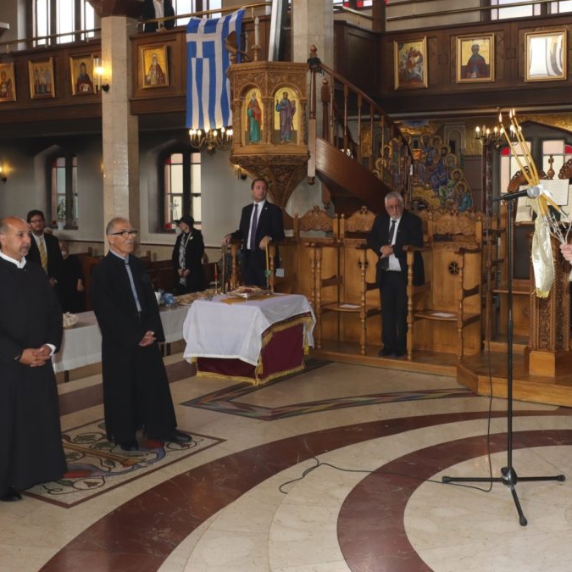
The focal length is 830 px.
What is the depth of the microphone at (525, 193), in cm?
397.7
